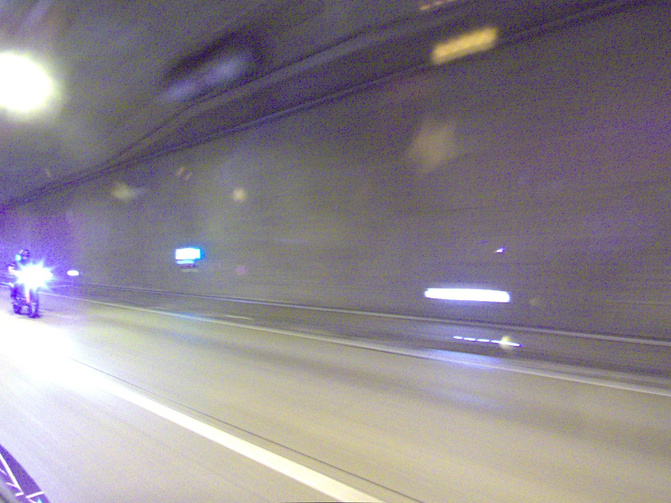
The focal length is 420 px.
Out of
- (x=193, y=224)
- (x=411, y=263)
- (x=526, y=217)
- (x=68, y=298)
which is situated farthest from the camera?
(x=68, y=298)

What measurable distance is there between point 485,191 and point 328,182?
353 centimetres

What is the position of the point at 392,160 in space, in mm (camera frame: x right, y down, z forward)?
(1132, -1758, 8336)

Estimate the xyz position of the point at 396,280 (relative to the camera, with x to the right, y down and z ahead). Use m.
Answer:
(1.23, 0.56, 8.38)

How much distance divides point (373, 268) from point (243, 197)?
4.57 metres

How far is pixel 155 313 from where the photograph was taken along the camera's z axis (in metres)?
11.0

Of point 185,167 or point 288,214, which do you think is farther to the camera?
point 185,167

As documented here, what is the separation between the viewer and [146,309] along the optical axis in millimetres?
11774

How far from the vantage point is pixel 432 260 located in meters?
7.83

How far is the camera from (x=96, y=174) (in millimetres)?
17611

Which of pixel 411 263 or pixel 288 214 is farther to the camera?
pixel 288 214

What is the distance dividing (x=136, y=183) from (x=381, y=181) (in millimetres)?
10885

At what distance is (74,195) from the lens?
19.7m

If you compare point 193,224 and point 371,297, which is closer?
point 371,297

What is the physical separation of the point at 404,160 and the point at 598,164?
129 inches

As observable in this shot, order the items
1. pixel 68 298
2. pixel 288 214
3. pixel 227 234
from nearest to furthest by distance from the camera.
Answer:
pixel 288 214
pixel 227 234
pixel 68 298

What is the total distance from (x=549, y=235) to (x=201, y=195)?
9.67 meters

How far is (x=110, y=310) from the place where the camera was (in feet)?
38.3

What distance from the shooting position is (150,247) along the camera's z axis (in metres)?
14.9

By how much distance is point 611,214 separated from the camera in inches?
238

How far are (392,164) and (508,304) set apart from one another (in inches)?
132

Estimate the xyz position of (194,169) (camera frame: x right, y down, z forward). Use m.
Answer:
(-4.34, -2.46, 12.83)

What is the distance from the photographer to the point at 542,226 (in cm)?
664
